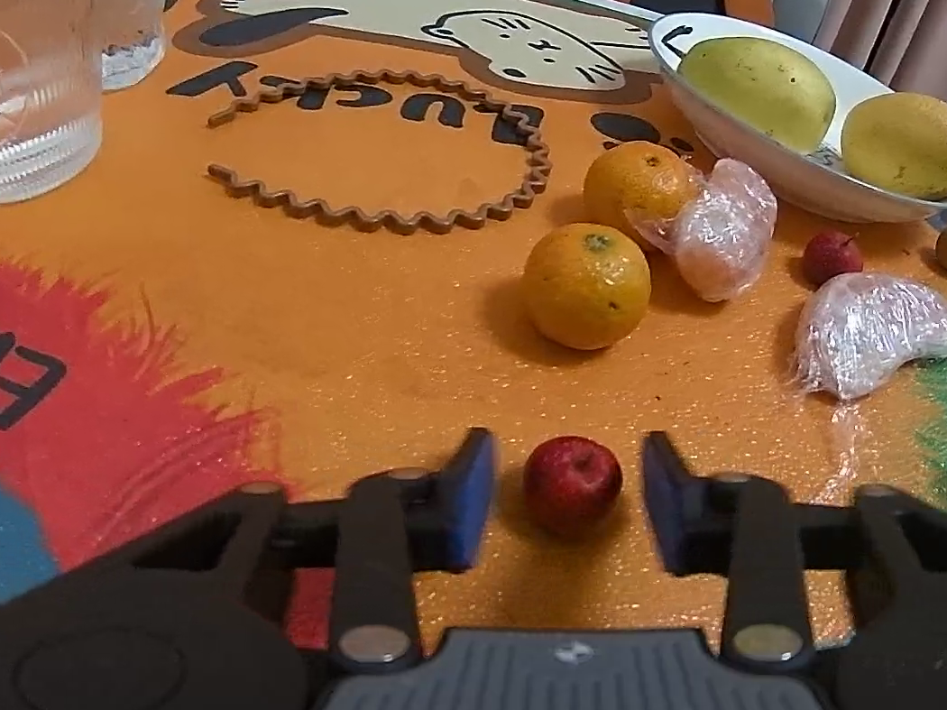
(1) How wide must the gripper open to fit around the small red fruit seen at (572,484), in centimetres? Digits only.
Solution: 2.4
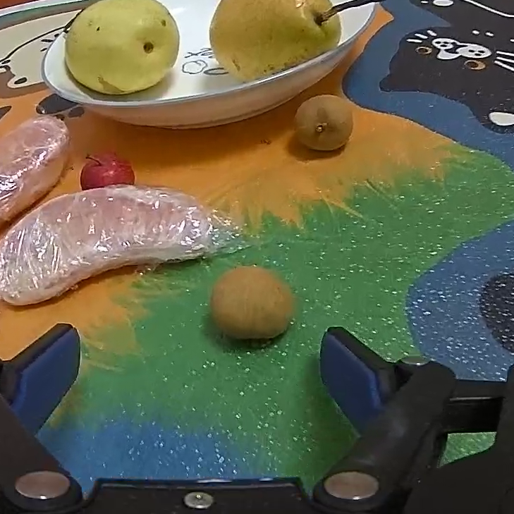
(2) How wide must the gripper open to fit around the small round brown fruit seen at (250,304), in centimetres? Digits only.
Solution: 2.9
